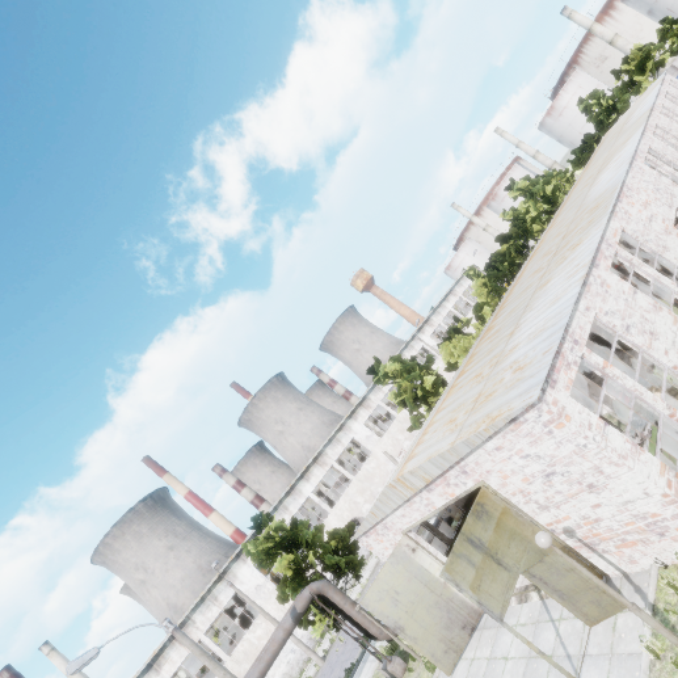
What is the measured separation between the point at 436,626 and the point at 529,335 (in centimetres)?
1068

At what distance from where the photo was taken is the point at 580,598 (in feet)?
31.1

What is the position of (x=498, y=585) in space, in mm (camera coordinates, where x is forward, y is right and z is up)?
(9740, 3942, -6039)

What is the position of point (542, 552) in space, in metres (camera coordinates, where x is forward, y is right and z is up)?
(10.42, 5.36, -5.61)

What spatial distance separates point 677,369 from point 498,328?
6.42 m

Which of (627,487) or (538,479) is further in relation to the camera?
(538,479)

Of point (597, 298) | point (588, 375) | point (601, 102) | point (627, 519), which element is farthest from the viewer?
point (601, 102)

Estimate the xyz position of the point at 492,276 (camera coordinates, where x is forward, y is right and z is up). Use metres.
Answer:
(40.21, 15.01, 5.97)

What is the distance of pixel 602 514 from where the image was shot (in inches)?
367

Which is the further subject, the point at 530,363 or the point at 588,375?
the point at 588,375

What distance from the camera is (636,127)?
2616cm

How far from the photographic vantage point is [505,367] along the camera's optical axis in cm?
1178

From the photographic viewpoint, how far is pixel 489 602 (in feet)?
31.1

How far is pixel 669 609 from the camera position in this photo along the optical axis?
26.6 ft

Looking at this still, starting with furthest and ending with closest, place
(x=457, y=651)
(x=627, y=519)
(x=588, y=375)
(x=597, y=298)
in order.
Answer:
(x=588, y=375)
(x=457, y=651)
(x=597, y=298)
(x=627, y=519)

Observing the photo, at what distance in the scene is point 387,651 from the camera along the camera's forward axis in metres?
19.1

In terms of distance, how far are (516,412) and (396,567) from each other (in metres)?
9.19

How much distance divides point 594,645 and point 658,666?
188cm

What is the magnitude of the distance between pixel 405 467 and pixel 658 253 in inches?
484

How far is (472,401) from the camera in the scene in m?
12.0

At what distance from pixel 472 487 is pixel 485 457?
149cm

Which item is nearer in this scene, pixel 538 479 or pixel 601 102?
pixel 538 479

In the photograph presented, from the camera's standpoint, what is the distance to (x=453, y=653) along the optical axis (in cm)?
1385
